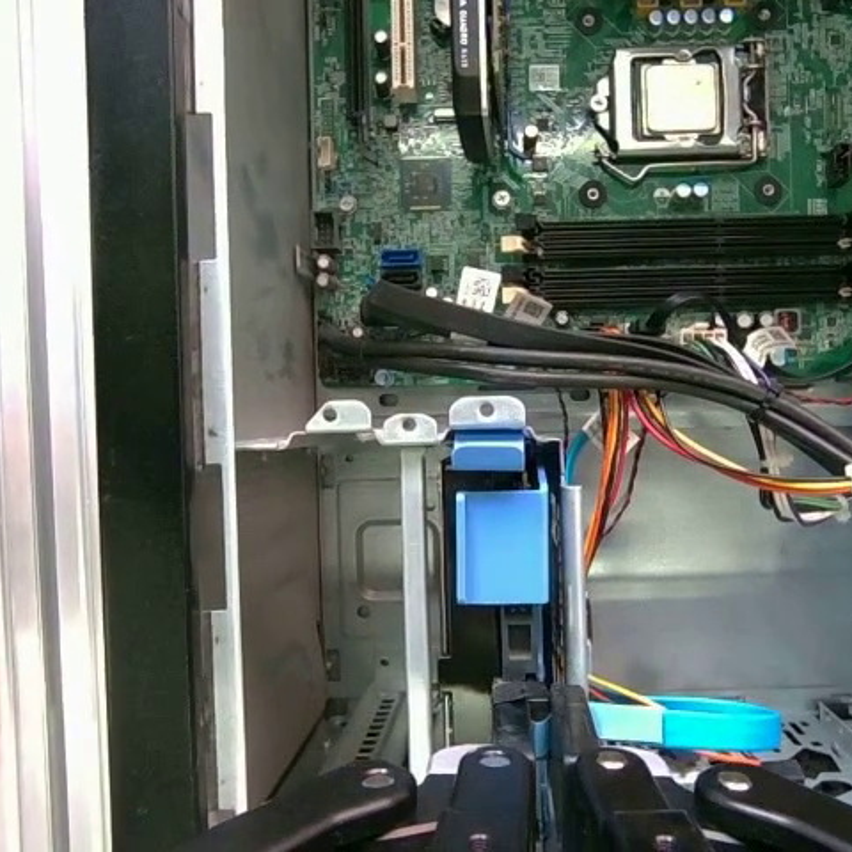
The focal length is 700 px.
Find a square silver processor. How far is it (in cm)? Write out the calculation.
Position in the image: (678, 96)
Opposite edges: (641, 100), (719, 97)
Span in pixels = √((719 - 641)² + (100 - 97)²) = 78 px
True span ≈ 3.3 cm
Distance = focal length × true span / span in pixels = 700 × 3.3 / 78 = 29.6 cm
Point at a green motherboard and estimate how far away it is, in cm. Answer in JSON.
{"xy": [398, 185], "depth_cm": 30.2}
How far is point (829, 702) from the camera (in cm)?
31.3
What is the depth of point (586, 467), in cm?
31.7
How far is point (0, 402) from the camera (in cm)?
32.3
